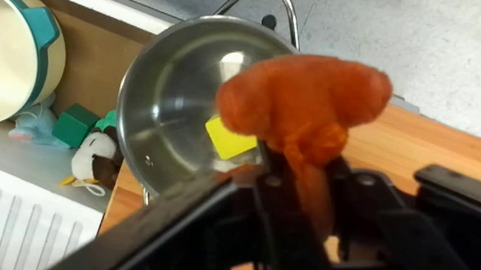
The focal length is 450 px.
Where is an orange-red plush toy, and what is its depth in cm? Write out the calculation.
Position in the image: (306, 92)
Edge pixels: (216, 98), (342, 151)
Size in pixels = √((342 - 216)² + (151 - 98)²) = 137 px
Actual size ≈ 4.5 cm
Depth = focal length · actual size / size in pixels = 450 · 4.5 / 137 = 14.8 cm
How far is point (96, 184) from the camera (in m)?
0.390
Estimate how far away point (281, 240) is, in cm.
9.4
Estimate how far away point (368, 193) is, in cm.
12.2
